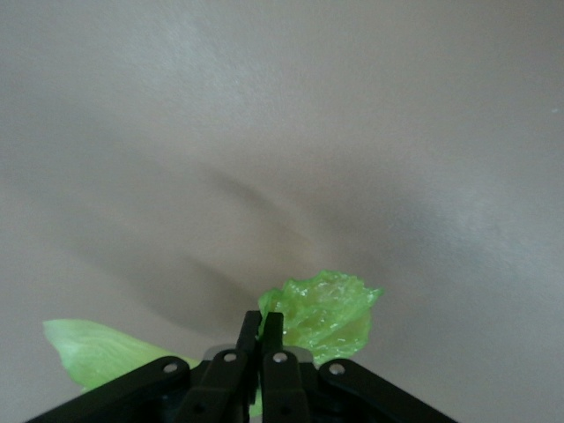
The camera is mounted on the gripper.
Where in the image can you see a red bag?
I can't find the red bag in this picture.
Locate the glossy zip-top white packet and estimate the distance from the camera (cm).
I can't answer that: there isn't a glossy zip-top white packet in the photo.
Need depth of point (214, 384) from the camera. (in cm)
It's 10.3 cm away.
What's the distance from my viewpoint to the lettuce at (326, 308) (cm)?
Around 17.7 cm.
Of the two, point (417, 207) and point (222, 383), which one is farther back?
The more distant is point (417, 207).
